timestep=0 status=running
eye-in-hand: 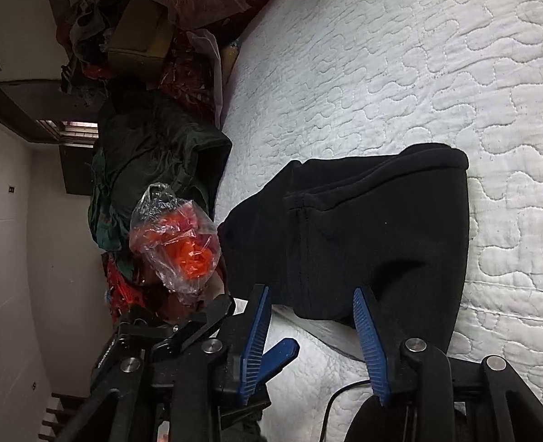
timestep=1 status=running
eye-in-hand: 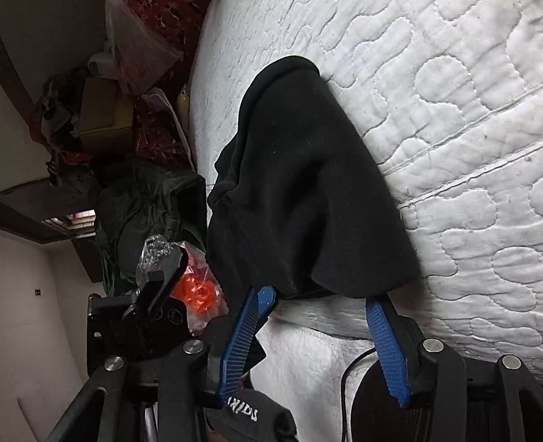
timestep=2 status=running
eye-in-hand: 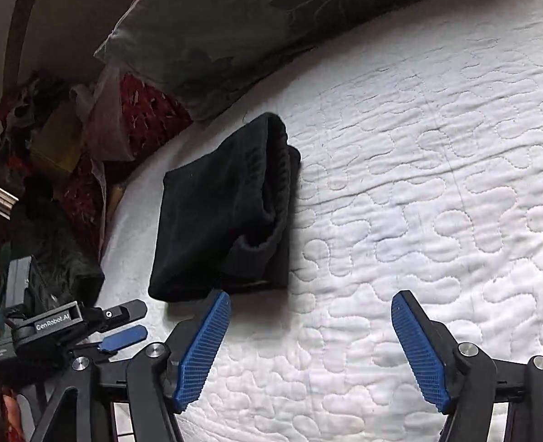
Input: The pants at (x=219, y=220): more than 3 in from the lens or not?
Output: Yes
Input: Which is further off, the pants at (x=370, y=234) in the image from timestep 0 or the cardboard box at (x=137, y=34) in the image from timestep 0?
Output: cardboard box
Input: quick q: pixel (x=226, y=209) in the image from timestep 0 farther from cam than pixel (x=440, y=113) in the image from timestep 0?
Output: Yes
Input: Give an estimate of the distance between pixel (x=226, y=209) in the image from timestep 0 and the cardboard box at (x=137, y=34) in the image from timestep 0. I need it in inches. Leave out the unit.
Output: 28.0
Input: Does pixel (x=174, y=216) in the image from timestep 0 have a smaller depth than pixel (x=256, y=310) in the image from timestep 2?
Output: No
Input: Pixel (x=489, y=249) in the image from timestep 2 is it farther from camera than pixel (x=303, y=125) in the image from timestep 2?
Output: No
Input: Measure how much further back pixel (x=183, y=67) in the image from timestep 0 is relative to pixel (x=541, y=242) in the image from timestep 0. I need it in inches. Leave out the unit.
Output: 28.1
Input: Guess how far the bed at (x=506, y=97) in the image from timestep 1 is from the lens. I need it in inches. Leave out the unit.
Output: 2.1
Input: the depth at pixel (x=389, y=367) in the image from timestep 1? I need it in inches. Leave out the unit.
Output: 3.1
